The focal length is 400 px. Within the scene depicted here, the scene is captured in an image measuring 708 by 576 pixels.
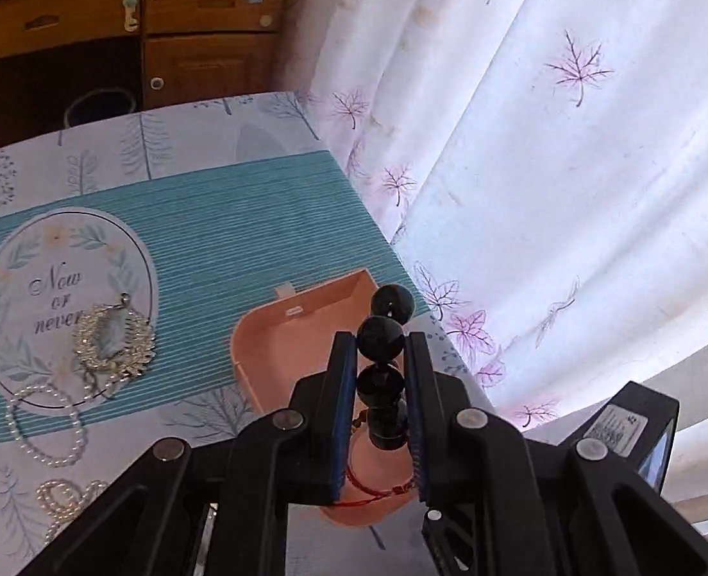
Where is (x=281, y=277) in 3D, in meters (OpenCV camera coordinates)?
(-0.067, -0.009, 0.363)

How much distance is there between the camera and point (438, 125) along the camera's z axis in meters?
0.53

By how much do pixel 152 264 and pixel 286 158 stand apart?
200 mm

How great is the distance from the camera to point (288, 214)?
0.40 m

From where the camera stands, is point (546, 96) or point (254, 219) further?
point (254, 219)

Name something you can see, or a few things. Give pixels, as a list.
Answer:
- black bead bracelet [385,338]

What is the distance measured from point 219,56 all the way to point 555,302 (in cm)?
88.9

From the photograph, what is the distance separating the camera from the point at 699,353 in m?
0.23

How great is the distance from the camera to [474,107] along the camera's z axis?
35.7 centimetres

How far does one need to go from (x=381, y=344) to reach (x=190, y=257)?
0.914 ft

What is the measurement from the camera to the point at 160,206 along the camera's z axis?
36.0cm

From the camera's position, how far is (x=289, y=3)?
730 millimetres

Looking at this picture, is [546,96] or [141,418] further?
[546,96]

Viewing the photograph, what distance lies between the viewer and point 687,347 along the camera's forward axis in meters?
0.23

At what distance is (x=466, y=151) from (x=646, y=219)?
200 millimetres

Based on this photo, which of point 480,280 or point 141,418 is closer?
point 141,418

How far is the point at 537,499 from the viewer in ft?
0.18

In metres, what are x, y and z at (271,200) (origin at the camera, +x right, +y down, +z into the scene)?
(-0.088, -0.091, 0.403)
